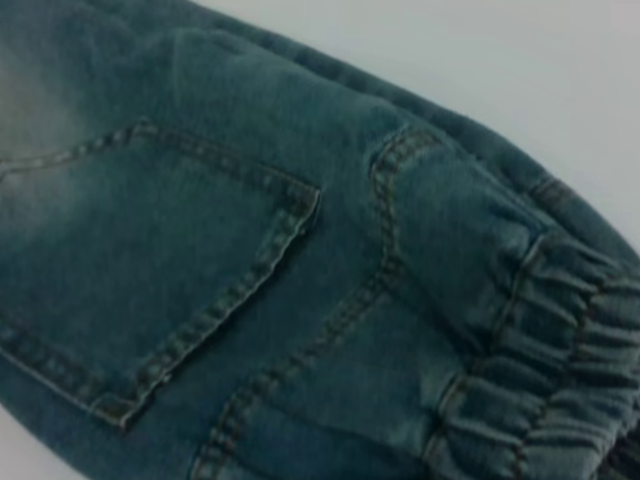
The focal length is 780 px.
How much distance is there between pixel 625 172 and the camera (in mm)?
290

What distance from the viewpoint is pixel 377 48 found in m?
0.35

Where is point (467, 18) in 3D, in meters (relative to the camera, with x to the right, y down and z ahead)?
(0.064, -0.097, 0.345)

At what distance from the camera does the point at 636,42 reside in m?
0.32

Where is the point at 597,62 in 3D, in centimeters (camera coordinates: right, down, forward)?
(11.1, -7.1, 31.7)

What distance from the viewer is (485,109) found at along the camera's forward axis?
31.9cm

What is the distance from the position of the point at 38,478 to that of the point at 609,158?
240mm

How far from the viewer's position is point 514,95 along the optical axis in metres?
0.32

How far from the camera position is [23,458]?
0.950 feet

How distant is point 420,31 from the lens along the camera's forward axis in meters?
0.35

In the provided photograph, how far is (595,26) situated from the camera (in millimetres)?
326

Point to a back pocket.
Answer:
(122, 267)
